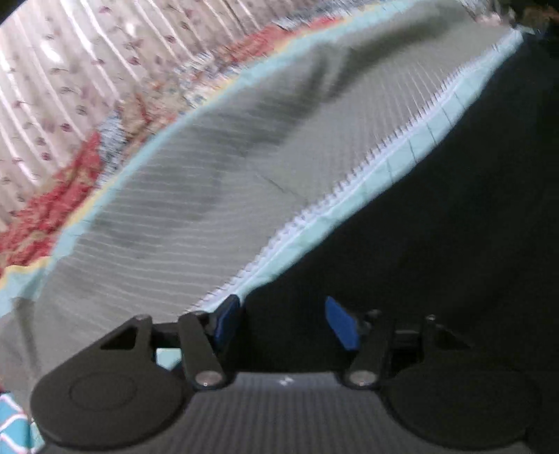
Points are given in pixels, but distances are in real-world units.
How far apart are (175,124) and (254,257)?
27.3 cm

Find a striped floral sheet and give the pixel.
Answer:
(52, 70)

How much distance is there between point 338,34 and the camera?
1.152 feet

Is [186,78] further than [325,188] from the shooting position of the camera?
Yes

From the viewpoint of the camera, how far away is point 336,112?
32.6 cm

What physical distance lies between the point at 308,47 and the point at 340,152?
0.780 ft

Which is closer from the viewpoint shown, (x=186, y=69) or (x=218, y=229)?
(x=218, y=229)

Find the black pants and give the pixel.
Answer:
[437, 217]

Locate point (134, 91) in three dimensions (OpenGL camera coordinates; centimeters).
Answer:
(-58.1, 57.1, -75.9)

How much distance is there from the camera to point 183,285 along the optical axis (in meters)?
0.270

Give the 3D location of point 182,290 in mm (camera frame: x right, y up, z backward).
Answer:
(-113, -55, -267)

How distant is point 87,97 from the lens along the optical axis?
0.658 m

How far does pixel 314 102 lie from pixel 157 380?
0.391 m

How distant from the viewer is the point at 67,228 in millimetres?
389

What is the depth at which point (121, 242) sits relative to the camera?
1.110ft

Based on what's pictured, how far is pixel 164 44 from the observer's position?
717 mm

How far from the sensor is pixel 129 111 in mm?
599

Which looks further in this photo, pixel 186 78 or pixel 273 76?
pixel 186 78

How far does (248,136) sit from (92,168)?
534 mm

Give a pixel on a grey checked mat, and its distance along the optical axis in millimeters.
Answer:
[210, 196], 337 millimeters
